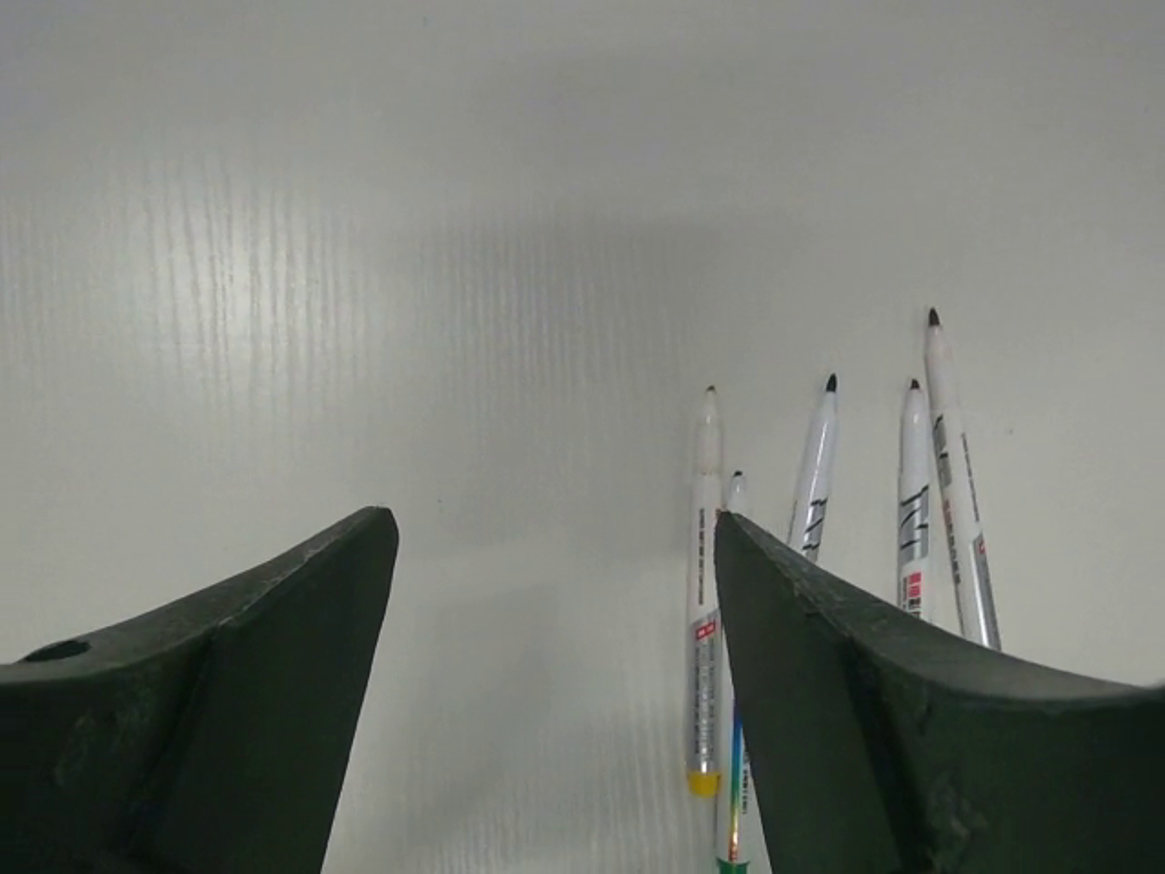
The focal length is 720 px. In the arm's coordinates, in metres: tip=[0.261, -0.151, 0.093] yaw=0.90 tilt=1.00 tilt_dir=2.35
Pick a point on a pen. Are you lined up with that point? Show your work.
Pen: at (710, 490)
Spot straight below the gripper: (544, 529)
Offset right in the picture: about 0.054 m
Offset up in the picture: about 0.012 m
Picture right, in the arm's axes = (cos(yaw), sin(yaw)) = (cos(0.90), sin(0.90)) = (0.622, 0.783)
Picture up, in the arm's axes = (-sin(yaw), cos(yaw)) = (-0.783, 0.622)
Move = offset right * picture right + offset up * picture up = 0.054 * (0.622, 0.783) + 0.012 * (-0.783, 0.622) = (0.024, 0.050) m
New position = tip + move = (0.261, -0.151) + (0.024, 0.050) = (0.285, -0.101) m
Distance to move = sqrt(0.024^2 + 0.050^2) = 0.055 m
Lined up (within 0.02 m)? 0.055 >= 0.02, so no
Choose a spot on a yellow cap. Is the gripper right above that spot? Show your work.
Yellow cap: at (701, 783)
Spot straight below the gripper: (544, 529)
Offset right in the picture: about 0.050 m
Offset up in the picture: about -0.080 m
Picture right, in the arm's axes = (cos(yaw), sin(yaw)) = (cos(0.90), sin(0.90)) = (0.622, 0.783)
Picture up, in the arm's axes = (-sin(yaw), cos(yaw)) = (-0.783, 0.622)
Move = offset right * picture right + offset up * picture up = 0.050 * (0.622, 0.783) + (-0.080) * (-0.783, 0.622) = (0.094, -0.011) m
New position = tip + move = (0.261, -0.151) + (0.094, -0.011) = (0.355, -0.162) m
Distance to move = sqrt(0.094^2 + (-0.011)^2) = 0.095 m
Lined up (within 0.02 m)? 0.095 >= 0.02, so no
